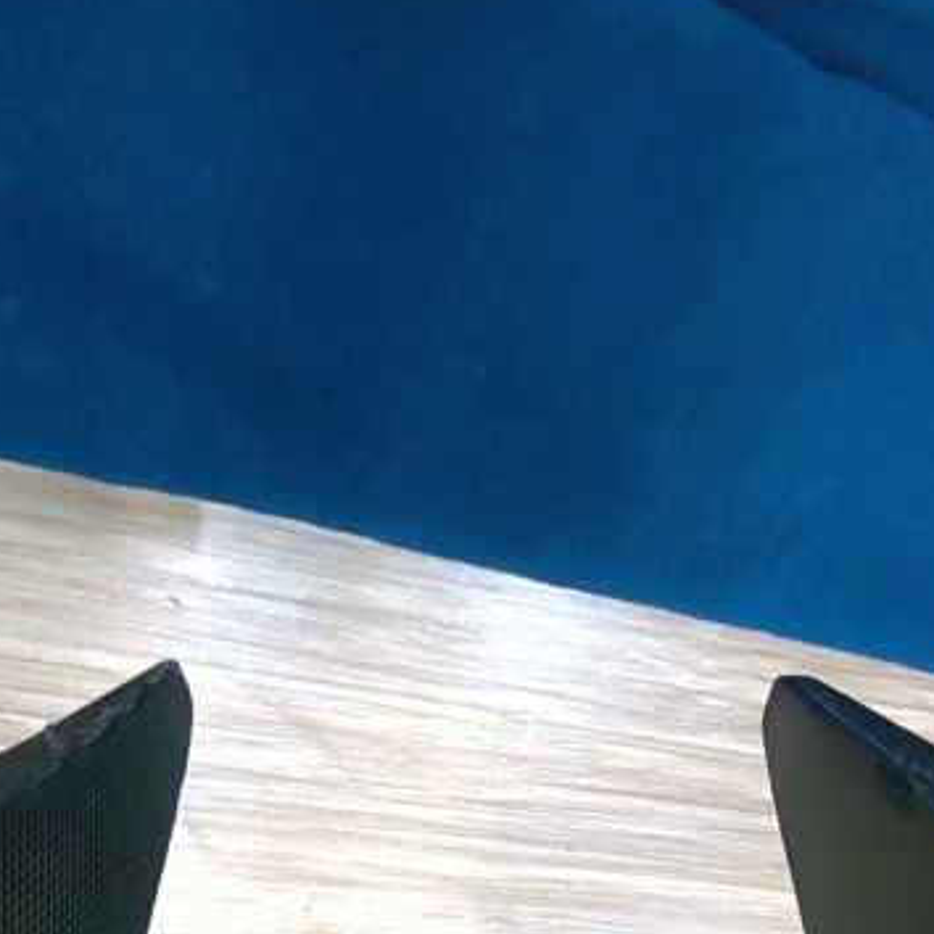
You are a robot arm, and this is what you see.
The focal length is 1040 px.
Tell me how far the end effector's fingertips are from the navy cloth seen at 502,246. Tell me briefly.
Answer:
The distance from the fingertips to the navy cloth seen at 502,246 is 6.9 cm.
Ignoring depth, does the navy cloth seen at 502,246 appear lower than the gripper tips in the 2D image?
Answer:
No.
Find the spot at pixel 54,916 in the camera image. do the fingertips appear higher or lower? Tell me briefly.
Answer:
In the camera image, the fingertips appear higher than the spot at pixel 54,916.
